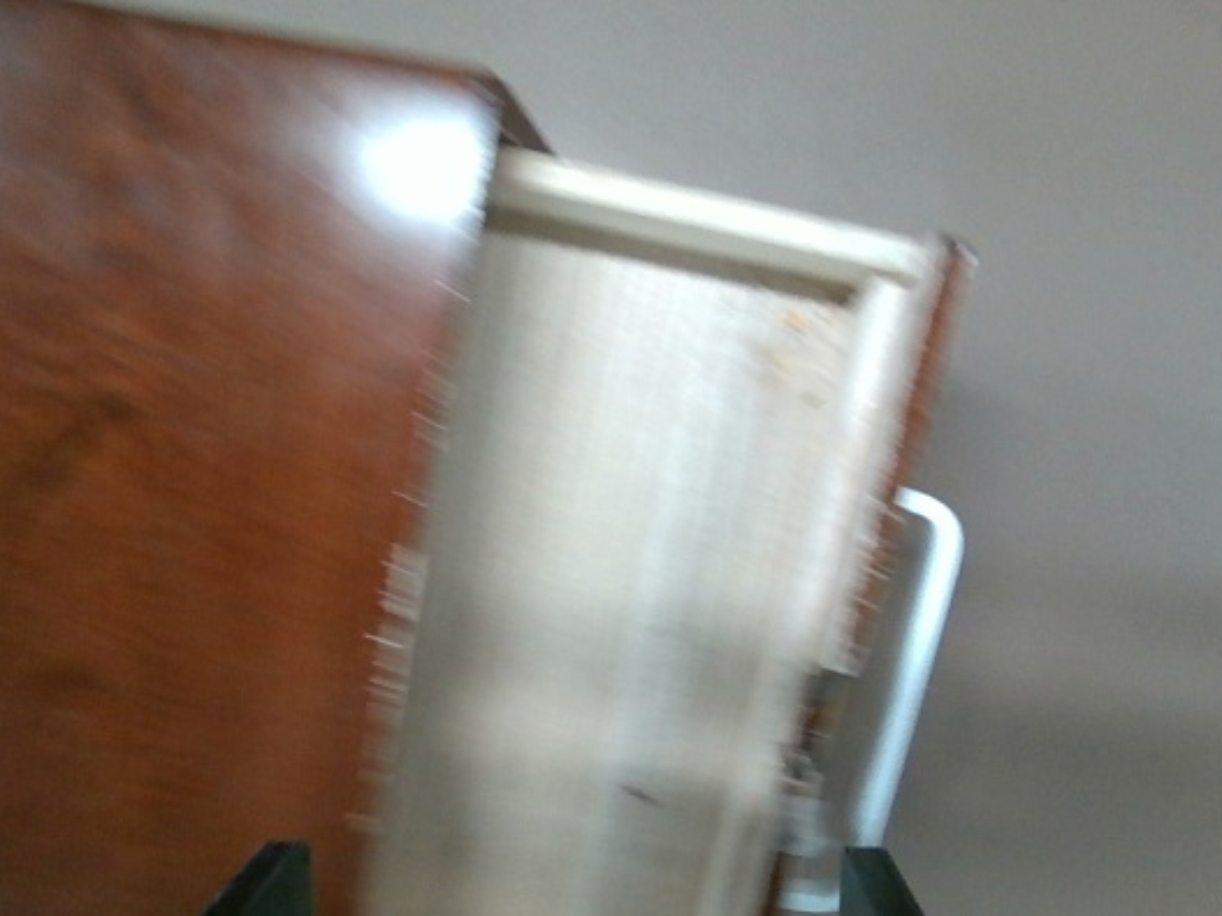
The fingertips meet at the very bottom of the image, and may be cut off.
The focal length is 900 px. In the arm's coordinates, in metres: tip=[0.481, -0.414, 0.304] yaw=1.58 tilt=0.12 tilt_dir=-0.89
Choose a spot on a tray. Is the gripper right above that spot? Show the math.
Tray: at (650, 662)
Spot straight below the gripper: (656, 603)
Gap right in the picture ≈ -0.003 m
Gap up in the picture ≈ -0.025 m
Picture right, in the arm's axes = (cos(yaw), sin(yaw)) = (cos(1.58), sin(1.58)) = (-0.009, 1.000)
Picture up, in the arm's axes = (-sin(yaw), cos(yaw)) = (-1.000, -0.009)
Move = gap right × picture right + gap up × picture up = -0.003 × (-0.009, 1.000) + (-0.025) × (-1.000, -0.009) = (0.025, -0.003) m
Goal = tip + move = (0.481, -0.414) + (0.025, -0.003) = (0.506, -0.417) m
Distance to move = √(0.025² + (-0.003)²) = 0.025 m
Lined up (within 0.02 m)? 0.025 ≥ 0.02, so no
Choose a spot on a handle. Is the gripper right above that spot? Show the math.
Handle: at (903, 662)
Spot straight below the gripper: (656, 603)
Gap right in the picture ≈ 0.093 m
Gap up in the picture ≈ -0.017 m
Picture right, in the arm's axes = (cos(yaw), sin(yaw)) = (cos(1.58), sin(1.58)) = (-0.009, 1.000)
Picture up, in the arm's axes = (-sin(yaw), cos(yaw)) = (-1.000, -0.009)
Move = gap right × picture right + gap up × picture up = 0.093 × (-0.009, 1.000) + (-0.017) × (-1.000, -0.009) = (0.016, 0.093) m
Goal = tip + move = (0.481, -0.414) + (0.016, 0.093) = (0.497, -0.321) m
Distance to move = √(0.016² + 0.093²) = 0.094 m
Lined up (within 0.02 m)? 0.094 ≥ 0.02, so no
